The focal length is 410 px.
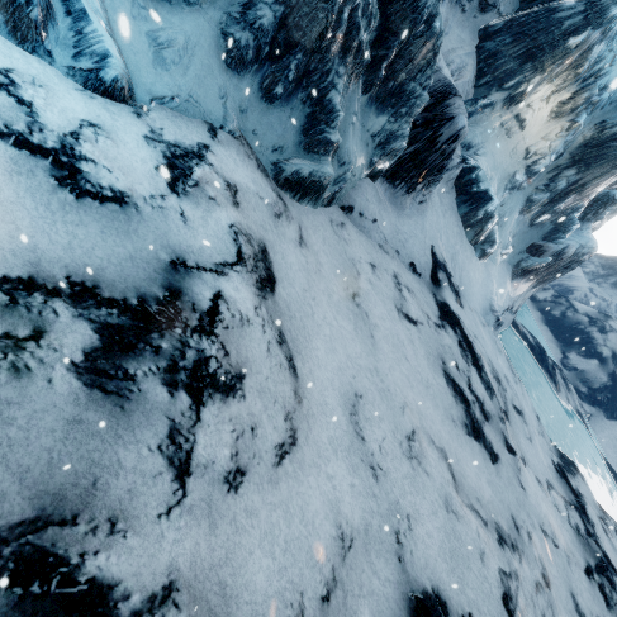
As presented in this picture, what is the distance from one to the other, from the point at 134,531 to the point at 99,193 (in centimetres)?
333

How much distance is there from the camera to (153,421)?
3469mm

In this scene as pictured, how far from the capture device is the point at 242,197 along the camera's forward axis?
6300 millimetres

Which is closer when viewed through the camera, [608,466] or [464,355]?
[464,355]

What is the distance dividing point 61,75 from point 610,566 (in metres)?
18.4

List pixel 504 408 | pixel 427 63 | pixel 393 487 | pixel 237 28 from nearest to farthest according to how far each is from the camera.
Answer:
1. pixel 393 487
2. pixel 237 28
3. pixel 427 63
4. pixel 504 408

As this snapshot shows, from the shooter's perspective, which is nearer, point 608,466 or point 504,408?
point 504,408

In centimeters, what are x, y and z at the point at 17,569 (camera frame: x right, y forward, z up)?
(-184, 243, -164)

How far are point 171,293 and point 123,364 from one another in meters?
1.03

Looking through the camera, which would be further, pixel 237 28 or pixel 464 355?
pixel 464 355

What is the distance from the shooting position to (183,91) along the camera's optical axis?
6.13 metres

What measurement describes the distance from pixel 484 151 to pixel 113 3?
634 inches

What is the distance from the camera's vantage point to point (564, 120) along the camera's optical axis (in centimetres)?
1917

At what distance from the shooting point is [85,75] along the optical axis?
15.3ft

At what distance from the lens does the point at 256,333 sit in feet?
16.6

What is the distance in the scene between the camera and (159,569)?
2.98 metres

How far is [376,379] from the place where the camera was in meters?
7.61

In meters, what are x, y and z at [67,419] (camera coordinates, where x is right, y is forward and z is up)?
(-1.87, 3.00, -0.86)

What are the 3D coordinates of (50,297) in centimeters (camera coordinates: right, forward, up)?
(-225, 333, 10)

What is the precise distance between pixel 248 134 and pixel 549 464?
15.6 m

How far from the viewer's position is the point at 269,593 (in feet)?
12.2

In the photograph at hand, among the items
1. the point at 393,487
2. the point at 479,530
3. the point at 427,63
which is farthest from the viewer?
the point at 427,63

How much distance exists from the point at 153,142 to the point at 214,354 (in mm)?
3052
